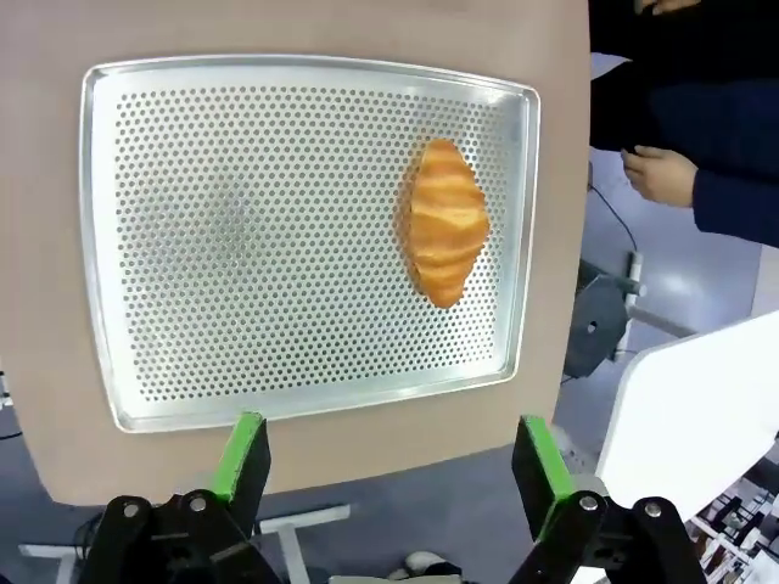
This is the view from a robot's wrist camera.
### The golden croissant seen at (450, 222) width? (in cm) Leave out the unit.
6.6

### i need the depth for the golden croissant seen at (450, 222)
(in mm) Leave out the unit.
345

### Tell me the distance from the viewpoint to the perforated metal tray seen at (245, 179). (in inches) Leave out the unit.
12.8

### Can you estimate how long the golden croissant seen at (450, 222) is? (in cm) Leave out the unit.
14.1

